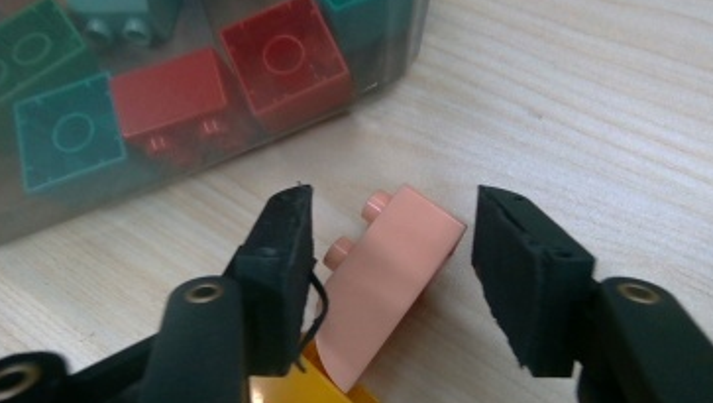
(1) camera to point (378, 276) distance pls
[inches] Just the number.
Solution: 4.0
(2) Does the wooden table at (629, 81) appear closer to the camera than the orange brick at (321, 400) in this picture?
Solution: no
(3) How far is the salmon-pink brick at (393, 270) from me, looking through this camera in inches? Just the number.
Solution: 4.0
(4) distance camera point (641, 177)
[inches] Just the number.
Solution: 5.3
